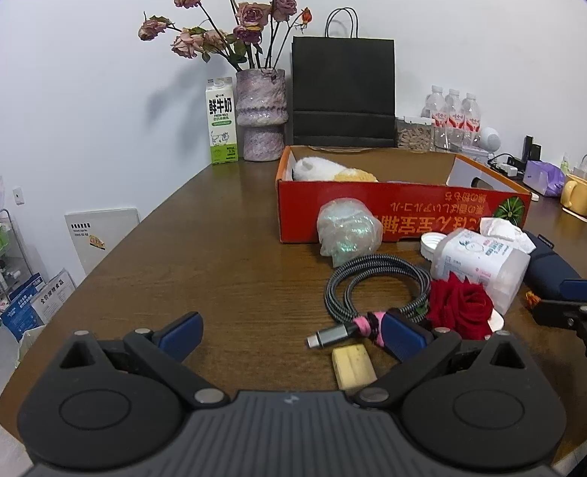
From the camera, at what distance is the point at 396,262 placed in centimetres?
24.1

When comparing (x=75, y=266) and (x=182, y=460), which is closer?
(x=182, y=460)

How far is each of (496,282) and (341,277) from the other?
0.444 ft

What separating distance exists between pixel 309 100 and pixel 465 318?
0.62m

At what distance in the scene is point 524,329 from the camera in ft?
0.56

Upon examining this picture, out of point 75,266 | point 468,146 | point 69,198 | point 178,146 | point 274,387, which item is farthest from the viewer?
point 75,266

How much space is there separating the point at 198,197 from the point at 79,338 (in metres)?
0.43

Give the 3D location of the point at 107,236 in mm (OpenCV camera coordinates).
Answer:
(-749, -13, 959)

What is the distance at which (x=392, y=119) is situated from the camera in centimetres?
63.0

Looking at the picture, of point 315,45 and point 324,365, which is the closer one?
point 324,365

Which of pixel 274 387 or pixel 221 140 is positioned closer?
pixel 274 387

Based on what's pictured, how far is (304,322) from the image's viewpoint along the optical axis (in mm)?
208

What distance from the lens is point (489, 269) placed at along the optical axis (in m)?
0.19

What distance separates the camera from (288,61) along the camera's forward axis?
0.67m

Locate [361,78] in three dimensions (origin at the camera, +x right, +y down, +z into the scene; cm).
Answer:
(16.7, -39.2, 59.5)

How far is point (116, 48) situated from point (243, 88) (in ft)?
1.77

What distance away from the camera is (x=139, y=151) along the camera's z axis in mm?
811

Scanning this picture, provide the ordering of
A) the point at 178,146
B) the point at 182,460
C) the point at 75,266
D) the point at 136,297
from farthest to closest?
the point at 75,266
the point at 178,146
the point at 136,297
the point at 182,460

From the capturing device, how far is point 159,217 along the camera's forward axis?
40.6 centimetres

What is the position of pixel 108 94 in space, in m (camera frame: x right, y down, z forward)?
(-0.633, -0.496, 0.716)

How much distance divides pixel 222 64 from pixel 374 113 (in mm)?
455

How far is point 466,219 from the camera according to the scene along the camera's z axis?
0.28 metres

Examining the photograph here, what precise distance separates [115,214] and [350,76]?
0.93 metres
